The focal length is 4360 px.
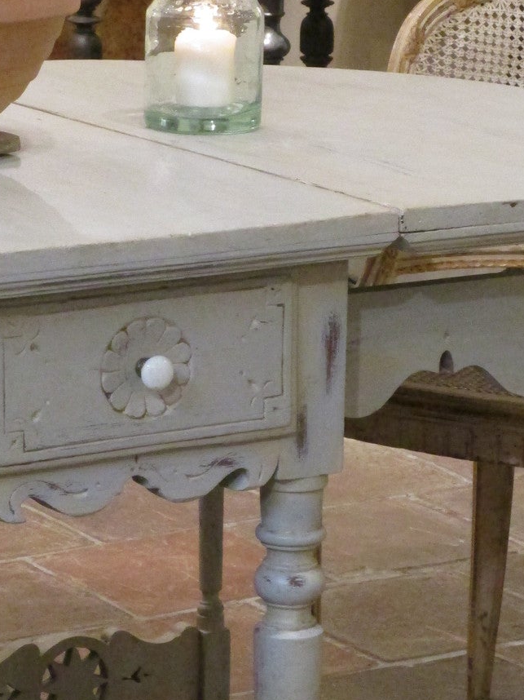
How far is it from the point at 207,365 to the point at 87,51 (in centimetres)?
462

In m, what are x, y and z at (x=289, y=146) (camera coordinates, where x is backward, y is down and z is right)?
(-4.21, -0.20, 0.03)

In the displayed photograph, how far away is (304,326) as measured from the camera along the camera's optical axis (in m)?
3.87

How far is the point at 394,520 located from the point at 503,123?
2.60 meters

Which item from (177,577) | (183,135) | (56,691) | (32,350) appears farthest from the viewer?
(177,577)

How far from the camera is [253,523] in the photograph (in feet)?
22.8

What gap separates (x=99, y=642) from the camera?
16.9 ft

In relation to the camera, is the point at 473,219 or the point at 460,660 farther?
the point at 460,660

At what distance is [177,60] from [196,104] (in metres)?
0.05

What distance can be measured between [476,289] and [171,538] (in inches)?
109

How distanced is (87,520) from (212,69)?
2.76 meters

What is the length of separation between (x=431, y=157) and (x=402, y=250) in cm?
34

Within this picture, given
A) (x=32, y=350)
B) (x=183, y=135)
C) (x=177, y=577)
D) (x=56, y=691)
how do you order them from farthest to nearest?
(x=177, y=577) → (x=56, y=691) → (x=183, y=135) → (x=32, y=350)

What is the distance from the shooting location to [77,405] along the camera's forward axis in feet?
12.1

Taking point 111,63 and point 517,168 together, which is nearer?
point 517,168

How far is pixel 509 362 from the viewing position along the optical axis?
4216mm

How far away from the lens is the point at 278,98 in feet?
15.4

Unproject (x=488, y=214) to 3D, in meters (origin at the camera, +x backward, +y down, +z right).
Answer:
(-3.85, -0.12, 0.20)

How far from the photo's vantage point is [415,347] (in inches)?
161

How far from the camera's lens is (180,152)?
4141 millimetres

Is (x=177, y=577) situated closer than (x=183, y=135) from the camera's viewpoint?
No

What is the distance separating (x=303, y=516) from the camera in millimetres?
3960

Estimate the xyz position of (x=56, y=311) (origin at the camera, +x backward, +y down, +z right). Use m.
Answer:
(-3.62, -0.03, -0.17)
